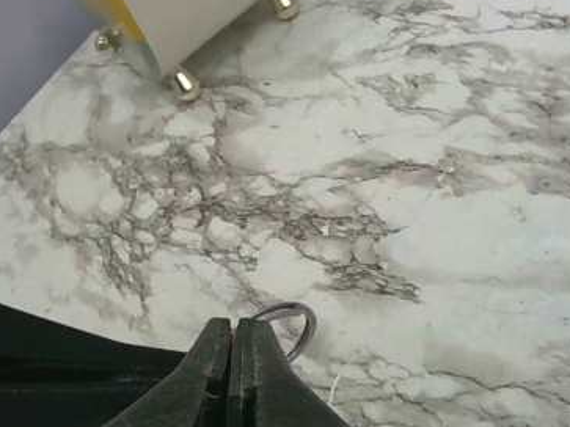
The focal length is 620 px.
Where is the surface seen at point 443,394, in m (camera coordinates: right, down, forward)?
(0.087, 0.100, 0.337)

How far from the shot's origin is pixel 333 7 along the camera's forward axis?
0.598 meters

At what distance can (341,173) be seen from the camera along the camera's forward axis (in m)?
0.466

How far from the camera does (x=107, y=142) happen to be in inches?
24.01

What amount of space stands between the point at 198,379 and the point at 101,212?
47.1 centimetres

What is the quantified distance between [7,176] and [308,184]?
14.02 inches

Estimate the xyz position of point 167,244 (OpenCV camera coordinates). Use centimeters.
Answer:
(-9.4, 2.5, 49.1)

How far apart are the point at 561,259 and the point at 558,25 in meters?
0.206

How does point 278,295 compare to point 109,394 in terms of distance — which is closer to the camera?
point 109,394

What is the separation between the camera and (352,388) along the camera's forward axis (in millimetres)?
359

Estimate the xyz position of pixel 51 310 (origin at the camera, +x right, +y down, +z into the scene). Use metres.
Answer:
(-0.193, 0.079, 0.497)

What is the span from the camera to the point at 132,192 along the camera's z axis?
54.7 centimetres

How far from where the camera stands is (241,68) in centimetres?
59.6

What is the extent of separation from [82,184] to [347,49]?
0.901 ft

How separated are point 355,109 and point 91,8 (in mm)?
260

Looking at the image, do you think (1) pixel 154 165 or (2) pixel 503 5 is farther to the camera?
(1) pixel 154 165

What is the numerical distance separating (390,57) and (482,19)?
0.077 metres

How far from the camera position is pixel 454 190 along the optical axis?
16.41 inches

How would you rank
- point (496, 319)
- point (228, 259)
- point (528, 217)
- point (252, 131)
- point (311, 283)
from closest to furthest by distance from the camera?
1. point (496, 319)
2. point (528, 217)
3. point (311, 283)
4. point (228, 259)
5. point (252, 131)

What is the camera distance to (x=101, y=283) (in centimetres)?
49.4

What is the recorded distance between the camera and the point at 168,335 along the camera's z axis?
0.434 metres

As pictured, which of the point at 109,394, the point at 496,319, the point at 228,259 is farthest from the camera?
the point at 228,259

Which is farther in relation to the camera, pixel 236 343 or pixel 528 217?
pixel 528 217
